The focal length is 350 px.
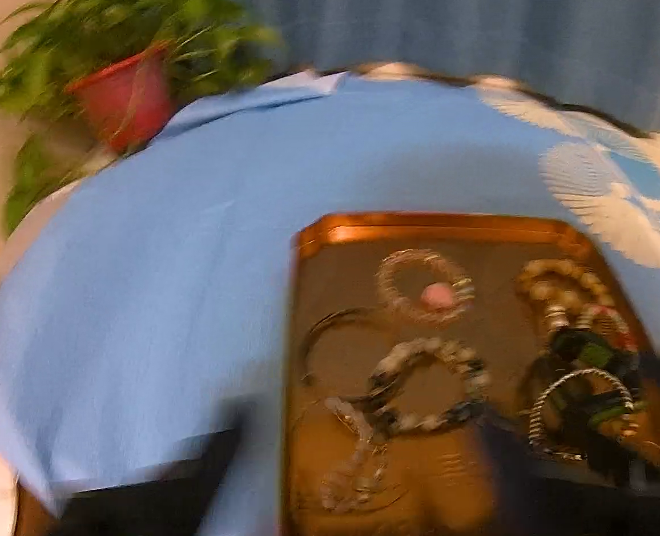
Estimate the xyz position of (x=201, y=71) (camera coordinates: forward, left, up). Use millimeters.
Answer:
(447, 198, 301)

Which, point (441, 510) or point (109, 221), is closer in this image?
point (441, 510)

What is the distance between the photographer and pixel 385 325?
21.6 cm

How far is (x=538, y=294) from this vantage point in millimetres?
214

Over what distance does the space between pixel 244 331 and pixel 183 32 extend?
41.0 cm

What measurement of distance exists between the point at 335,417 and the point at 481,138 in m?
0.380

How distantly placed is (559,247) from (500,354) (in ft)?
0.433

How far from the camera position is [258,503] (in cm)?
14.3

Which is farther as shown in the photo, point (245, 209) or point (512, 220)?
point (245, 209)

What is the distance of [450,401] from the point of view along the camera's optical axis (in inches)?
6.97

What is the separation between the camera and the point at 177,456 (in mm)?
159

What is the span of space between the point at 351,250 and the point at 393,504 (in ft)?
0.583

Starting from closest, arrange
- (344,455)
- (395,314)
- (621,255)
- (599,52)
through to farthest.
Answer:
(344,455) → (395,314) → (621,255) → (599,52)

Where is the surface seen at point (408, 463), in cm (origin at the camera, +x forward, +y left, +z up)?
(15.6, -3.9, -9.9)

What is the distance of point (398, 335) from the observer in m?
0.210

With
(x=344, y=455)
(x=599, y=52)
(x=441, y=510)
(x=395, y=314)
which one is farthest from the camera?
(x=599, y=52)

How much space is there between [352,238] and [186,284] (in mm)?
130

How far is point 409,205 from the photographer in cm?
29.8

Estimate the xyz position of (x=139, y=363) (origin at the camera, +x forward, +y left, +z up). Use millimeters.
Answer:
(199, 126, -58)

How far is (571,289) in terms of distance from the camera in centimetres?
21.7

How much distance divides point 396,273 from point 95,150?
513 mm

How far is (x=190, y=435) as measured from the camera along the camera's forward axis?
0.168m
